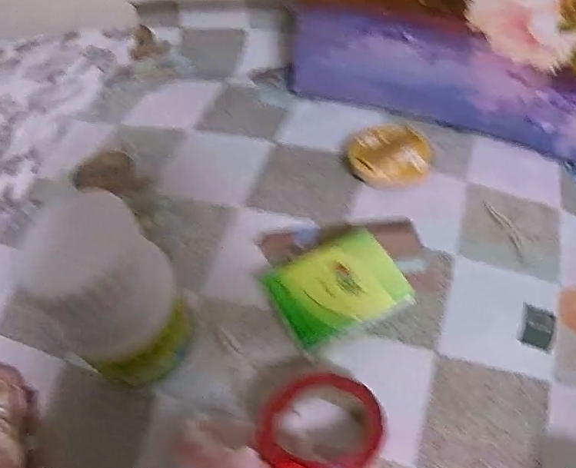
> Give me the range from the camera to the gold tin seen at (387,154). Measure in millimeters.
288 mm
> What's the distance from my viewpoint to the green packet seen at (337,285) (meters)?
0.23 m
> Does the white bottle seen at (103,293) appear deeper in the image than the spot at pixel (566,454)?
No
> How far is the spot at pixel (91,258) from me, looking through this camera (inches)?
6 in
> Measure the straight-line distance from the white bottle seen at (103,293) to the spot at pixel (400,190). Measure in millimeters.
196 mm
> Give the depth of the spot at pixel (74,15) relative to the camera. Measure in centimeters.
48 cm
